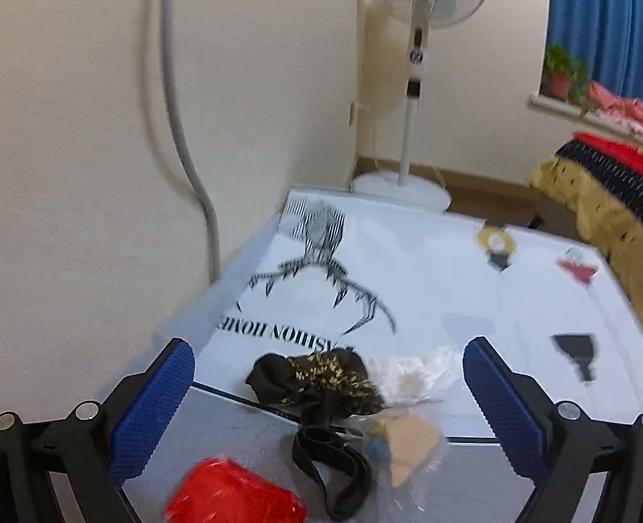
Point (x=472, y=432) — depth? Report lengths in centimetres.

about 21.2 cm

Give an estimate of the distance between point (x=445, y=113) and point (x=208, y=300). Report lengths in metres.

about 1.328 m

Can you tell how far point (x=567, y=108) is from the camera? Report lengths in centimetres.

about 110.3 cm

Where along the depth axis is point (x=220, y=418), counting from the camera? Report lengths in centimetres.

about 21.6 cm

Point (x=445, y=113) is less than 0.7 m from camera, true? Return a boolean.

false

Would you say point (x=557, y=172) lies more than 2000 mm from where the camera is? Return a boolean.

false

